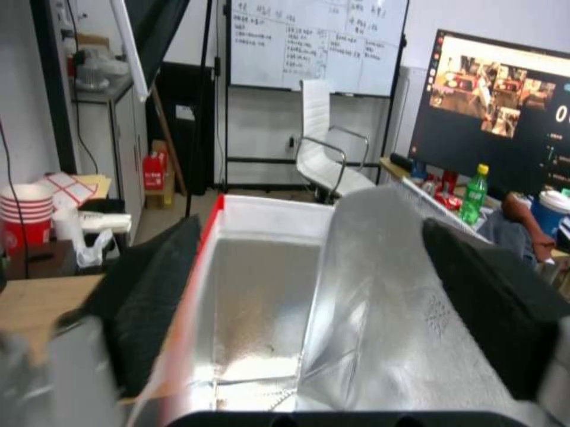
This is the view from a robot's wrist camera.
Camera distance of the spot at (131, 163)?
Depth: 184.6 centimeters.

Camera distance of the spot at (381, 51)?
Depth: 249.8 centimeters.

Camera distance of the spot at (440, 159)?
Depth: 112.7 centimeters.

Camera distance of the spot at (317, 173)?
Depth: 203.8 centimeters.

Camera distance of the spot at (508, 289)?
Depth: 8.0 centimeters.

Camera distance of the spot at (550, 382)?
Depth: 7.1 centimeters.

